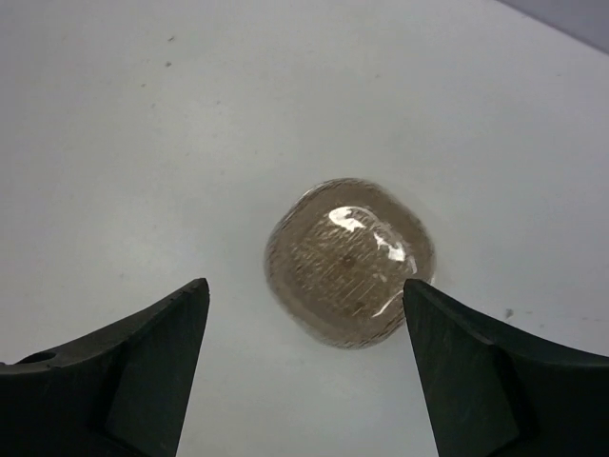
Question: I need to know which is nearer the camera, the surface at 190,352 or the surface at 501,188.
Answer: The surface at 190,352 is nearer.

Question: Could you estimate how far the surface at 466,88 is from the camera?
Answer: Approximately 35.0cm.

Question: Depth estimate for the surface at 125,35, please.
Answer: Somewhere near 39.8cm.

Question: At what distance from the camera does the surface at 175,265 appear?
Answer: Estimated at 39.0cm.

Question: Estimate depth: the surface at 331,46.
Answer: It's 36.7cm away.

Question: What is the distance between the camera and the surface at 370,112?
Answer: Close to 36.2cm.

